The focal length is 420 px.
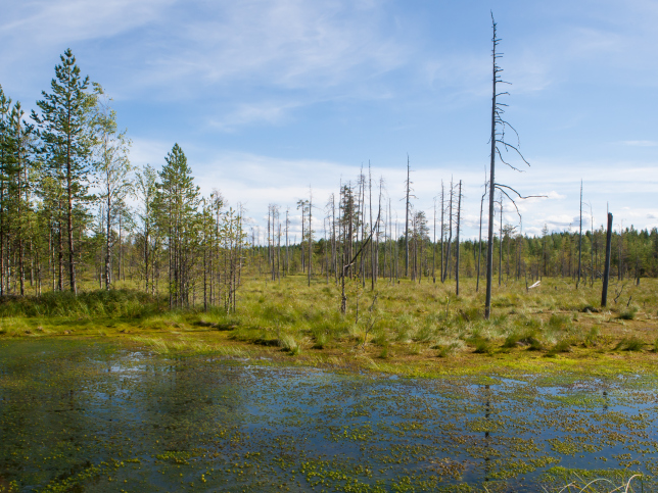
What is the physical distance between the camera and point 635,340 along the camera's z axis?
1242cm

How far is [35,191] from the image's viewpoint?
24.2 meters

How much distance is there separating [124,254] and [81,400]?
58888mm

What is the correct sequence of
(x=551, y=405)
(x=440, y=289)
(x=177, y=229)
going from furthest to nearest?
(x=440, y=289), (x=177, y=229), (x=551, y=405)

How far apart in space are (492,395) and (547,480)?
130 inches

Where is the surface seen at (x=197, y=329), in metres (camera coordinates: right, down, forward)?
(-5.22, 3.31, 16.96)

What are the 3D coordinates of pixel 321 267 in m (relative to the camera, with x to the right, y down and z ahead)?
(-1.30, 3.81, 74.50)

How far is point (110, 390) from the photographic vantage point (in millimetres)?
8543

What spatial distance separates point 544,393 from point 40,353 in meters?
13.1

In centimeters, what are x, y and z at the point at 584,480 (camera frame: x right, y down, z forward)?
(294, 269, 476)

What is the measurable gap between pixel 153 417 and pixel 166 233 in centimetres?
1781

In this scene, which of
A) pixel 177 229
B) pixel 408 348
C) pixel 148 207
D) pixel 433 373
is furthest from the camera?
pixel 148 207

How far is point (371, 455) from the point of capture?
549 centimetres

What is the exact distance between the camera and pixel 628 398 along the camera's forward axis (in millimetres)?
7731

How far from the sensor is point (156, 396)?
26.7 ft

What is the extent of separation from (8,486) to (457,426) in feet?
19.0

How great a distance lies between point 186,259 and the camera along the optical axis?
2169cm

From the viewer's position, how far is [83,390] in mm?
8534

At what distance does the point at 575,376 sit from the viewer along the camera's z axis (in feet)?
31.0

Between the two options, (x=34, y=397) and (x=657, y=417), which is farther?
(x=34, y=397)

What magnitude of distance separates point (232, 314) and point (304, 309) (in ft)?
10.5

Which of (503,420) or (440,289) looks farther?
(440,289)
